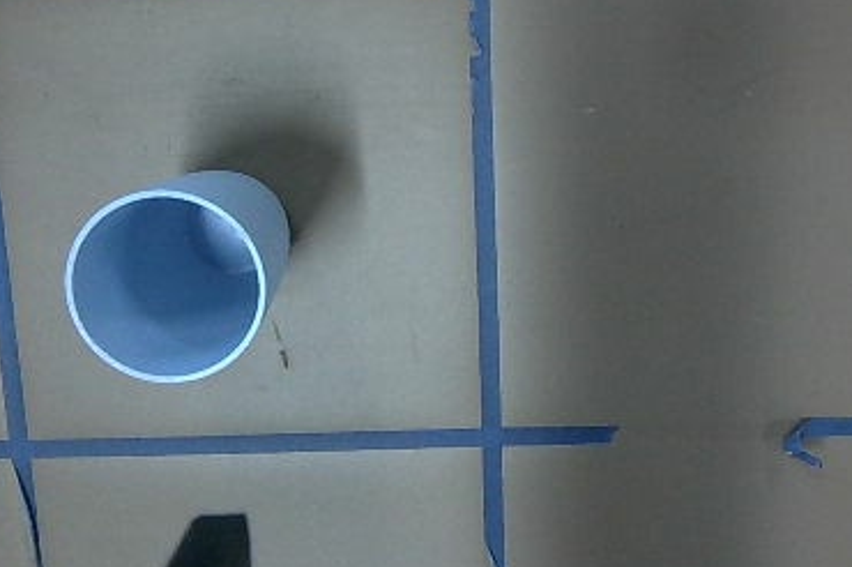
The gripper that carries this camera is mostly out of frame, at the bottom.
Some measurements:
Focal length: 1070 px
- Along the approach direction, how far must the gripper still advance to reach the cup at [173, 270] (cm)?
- approx. 34 centimeters
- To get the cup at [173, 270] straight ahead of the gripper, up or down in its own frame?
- down
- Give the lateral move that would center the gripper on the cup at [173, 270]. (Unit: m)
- 0.16 meters left
